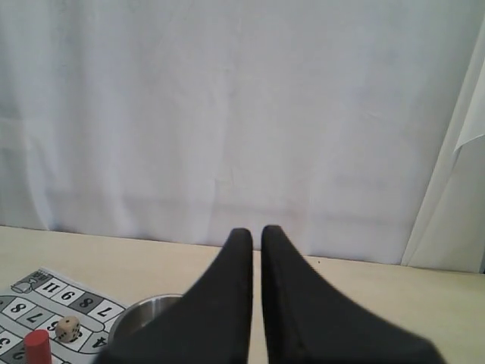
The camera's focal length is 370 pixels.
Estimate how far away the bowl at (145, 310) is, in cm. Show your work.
True span ≈ 12.2 cm
Edges: (108, 337), (166, 294)
Apparent span = √((166 − 108)² + (337 − 294)²) = 72 px
Depth = focal length × true span ÷ apparent span = 370 × 12.2 ÷ 72 = 62.7 cm
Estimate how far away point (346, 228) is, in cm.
89.9
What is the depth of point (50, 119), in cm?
86.2
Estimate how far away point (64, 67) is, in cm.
81.9
